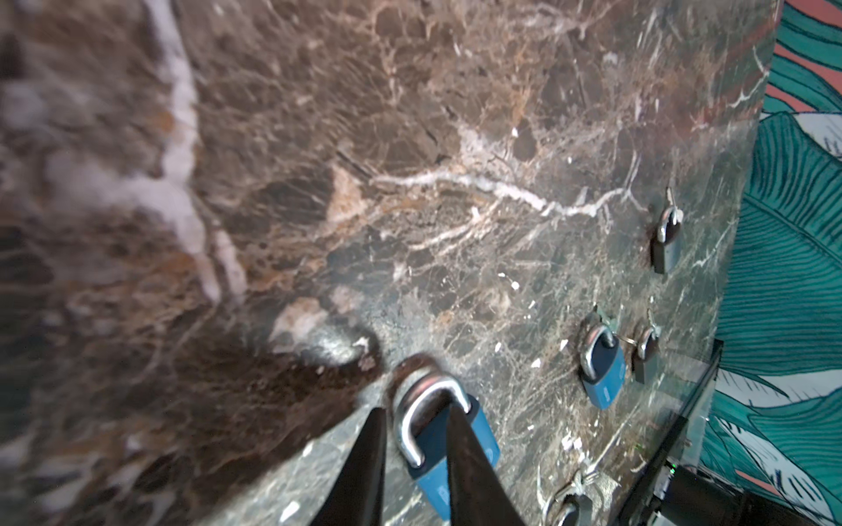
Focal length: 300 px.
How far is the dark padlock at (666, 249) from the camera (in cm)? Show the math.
Real span ≈ 5.1 cm
Edge pixels: (666, 209), (666, 273)
Span in the image = 273 − 209 = 64 px
Depth = focal length × real span / span in the image = 300 × 5.1 / 64 = 23.9 cm
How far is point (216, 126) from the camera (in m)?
0.066
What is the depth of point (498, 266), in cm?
13.2
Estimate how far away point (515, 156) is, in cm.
12.6
